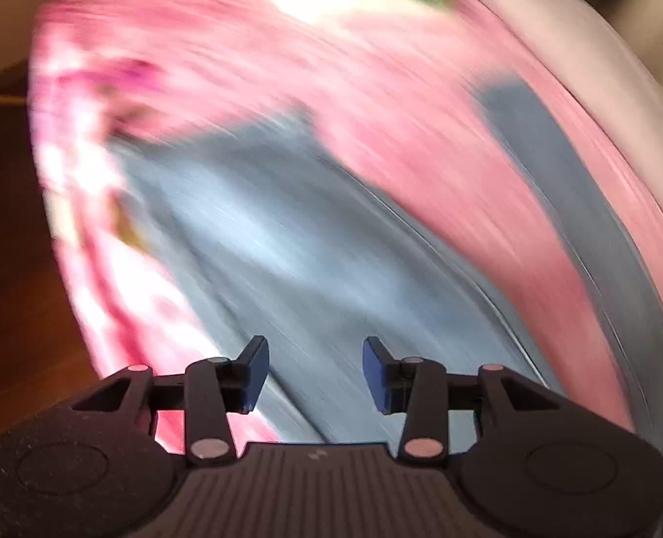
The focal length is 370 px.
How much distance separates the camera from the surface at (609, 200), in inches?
Approximately 16.5 in

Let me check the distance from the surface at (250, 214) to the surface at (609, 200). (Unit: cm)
Approximately 50.9 cm

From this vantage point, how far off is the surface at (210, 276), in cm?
Approximately 21.8 cm

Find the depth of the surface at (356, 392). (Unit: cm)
Approximately 21.6 cm

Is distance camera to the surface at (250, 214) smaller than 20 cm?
No

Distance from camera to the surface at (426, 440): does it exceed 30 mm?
Yes

